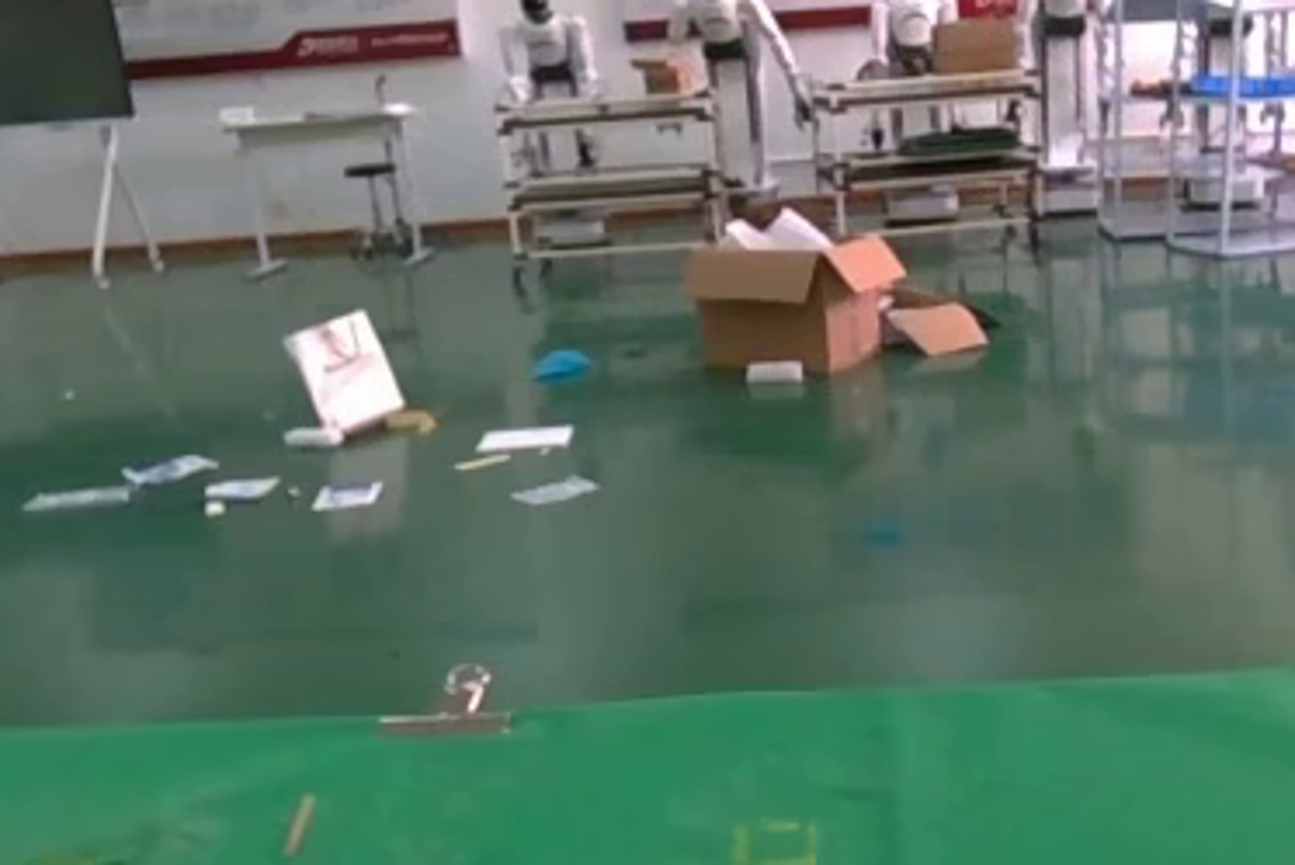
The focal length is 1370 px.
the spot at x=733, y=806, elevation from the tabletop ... 0cm
